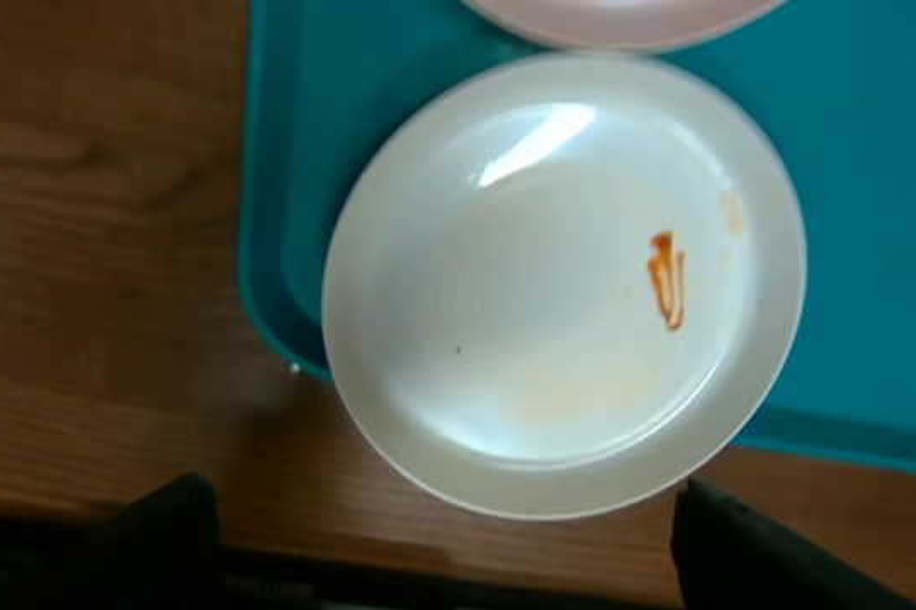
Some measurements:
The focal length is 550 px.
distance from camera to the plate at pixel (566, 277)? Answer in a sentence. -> I'd say 9.1 inches.
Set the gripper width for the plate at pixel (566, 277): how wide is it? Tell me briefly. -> roughly 7.5 inches
